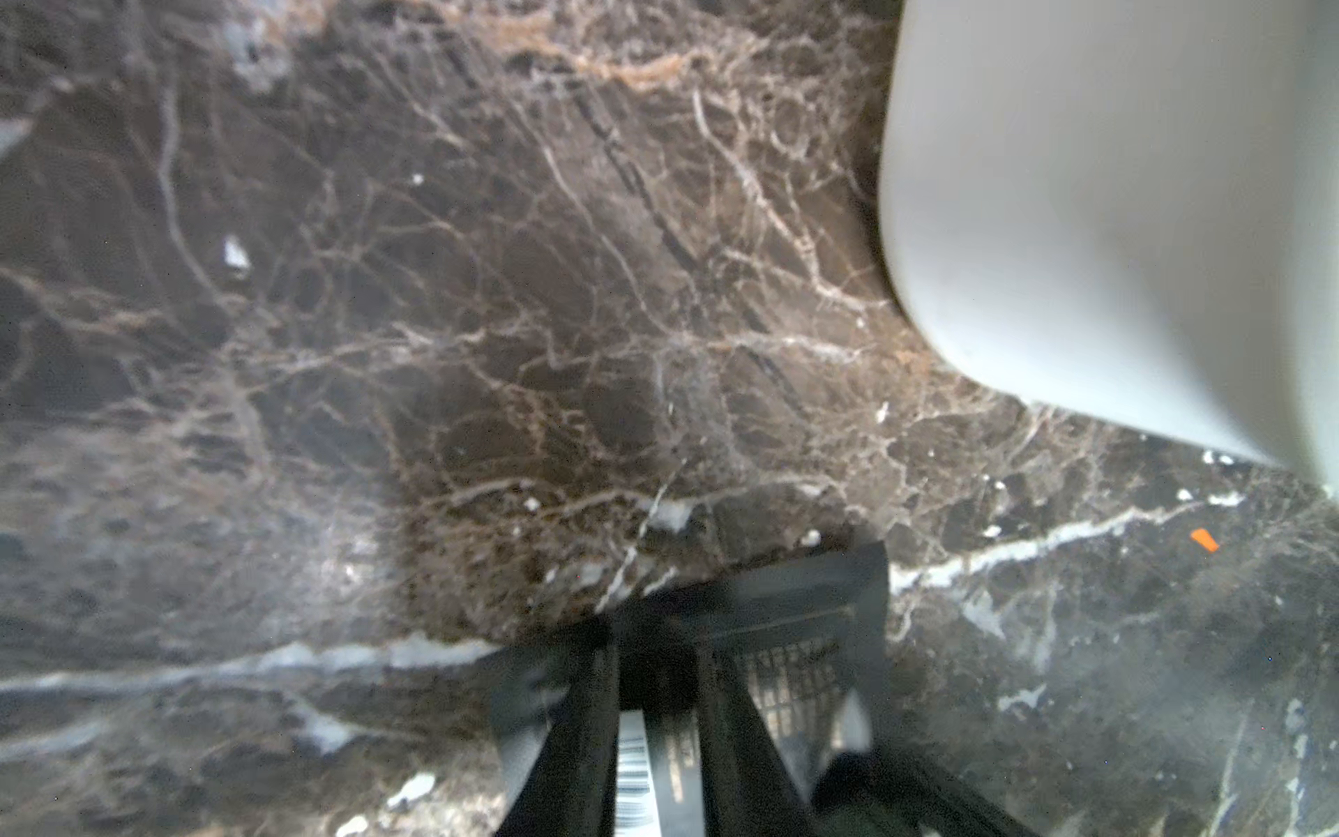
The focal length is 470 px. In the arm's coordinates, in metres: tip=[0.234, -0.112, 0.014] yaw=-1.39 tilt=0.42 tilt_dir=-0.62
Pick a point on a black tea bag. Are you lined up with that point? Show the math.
Black tea bag: at (804, 616)
Where the gripper would land: (657, 671)
Gap right in the image ≈ 0.034 m
Gap up in the image ≈ 0.006 m
Image right, in the arm's axes = (cos(yaw), sin(yaw)) = (cos(-1.39), sin(-1.39)) = (0.180, -0.984)
Image up, in the arm's axes = (-sin(yaw), cos(yaw)) = (0.984, 0.180)
Move = gap right × image right + gap up × image up = 0.034 × (0.180, -0.984) + 0.006 × (0.984, 0.180) = (0.012, -0.032) m
New position = tip + move = (0.234, -0.112) + (0.012, -0.032) = (0.246, -0.144) m
Distance to move = √(0.012² + (-0.032)²) = 0.034 m
Lined up (within 0.02 m)? 0.034 ≥ 0.02, so no
